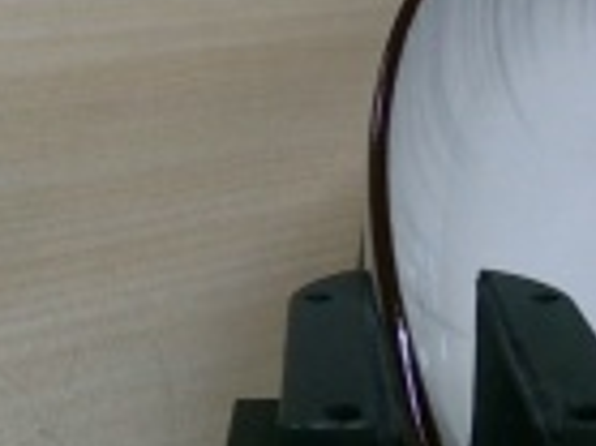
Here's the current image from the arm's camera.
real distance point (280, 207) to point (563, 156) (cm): 5.5
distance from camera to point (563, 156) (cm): 17.6
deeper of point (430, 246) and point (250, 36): point (250, 36)
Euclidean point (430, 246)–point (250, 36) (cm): 7.2
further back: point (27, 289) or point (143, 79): point (143, 79)
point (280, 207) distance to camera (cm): 17.5
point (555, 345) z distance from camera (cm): 8.4
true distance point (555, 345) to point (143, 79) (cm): 11.7
